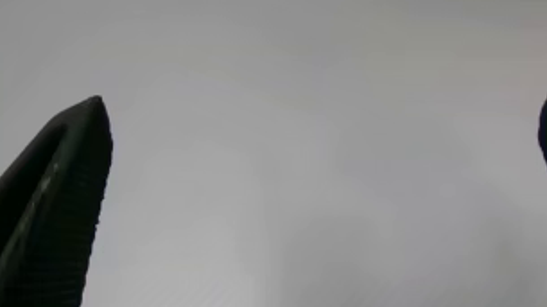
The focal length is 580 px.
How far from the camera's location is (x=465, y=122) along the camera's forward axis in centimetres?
34.9

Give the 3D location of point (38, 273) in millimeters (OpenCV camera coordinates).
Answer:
(-34, 17, 85)

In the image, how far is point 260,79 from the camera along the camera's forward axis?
0.388 m

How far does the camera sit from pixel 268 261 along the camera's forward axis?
0.295 metres

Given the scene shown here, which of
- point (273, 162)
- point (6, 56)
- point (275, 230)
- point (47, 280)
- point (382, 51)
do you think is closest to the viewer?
point (47, 280)

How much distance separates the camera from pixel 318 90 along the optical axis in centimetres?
37.7

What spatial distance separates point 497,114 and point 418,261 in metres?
0.119

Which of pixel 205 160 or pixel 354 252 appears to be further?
pixel 205 160

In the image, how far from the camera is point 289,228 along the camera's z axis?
0.308m

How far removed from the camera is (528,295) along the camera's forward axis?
273 mm

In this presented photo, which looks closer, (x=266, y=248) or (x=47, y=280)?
(x=47, y=280)

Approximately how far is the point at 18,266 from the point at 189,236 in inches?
9.11

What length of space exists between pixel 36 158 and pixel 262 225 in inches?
8.62

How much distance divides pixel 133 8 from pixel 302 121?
18.6cm

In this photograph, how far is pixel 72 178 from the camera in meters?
0.098

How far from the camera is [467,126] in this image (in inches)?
13.64

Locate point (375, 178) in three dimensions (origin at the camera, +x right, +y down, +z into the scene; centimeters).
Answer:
(5.7, 1.4, 32.5)

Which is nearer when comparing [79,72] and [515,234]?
[515,234]

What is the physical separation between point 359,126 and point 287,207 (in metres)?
0.073

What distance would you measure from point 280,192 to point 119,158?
0.335 feet

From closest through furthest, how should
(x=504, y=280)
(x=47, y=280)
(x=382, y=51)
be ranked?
(x=47, y=280) < (x=504, y=280) < (x=382, y=51)

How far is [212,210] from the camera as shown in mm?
319

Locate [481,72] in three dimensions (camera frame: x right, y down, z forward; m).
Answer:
(0.137, -0.053, 0.378)
